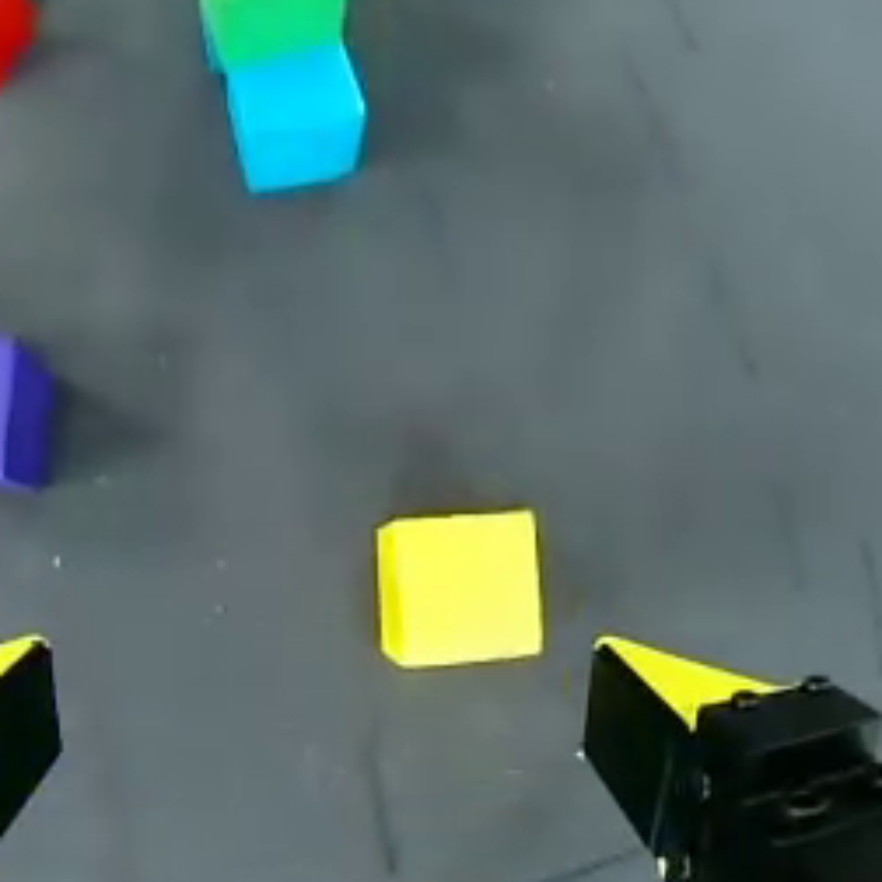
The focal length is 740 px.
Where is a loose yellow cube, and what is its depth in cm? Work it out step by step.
Position in the image: (463, 586)
Edges: (454, 516), (464, 663)
Size in the image = √((464 − 454)² + (663 − 516)²) = 147 px
Physical size ≈ 3.0 cm
Distance from the camera = focal length × physical size / size in the image = 740 × 3.0 / 147 = 15.1 cm
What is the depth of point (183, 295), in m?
0.185
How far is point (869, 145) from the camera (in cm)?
22.3
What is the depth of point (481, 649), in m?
0.140
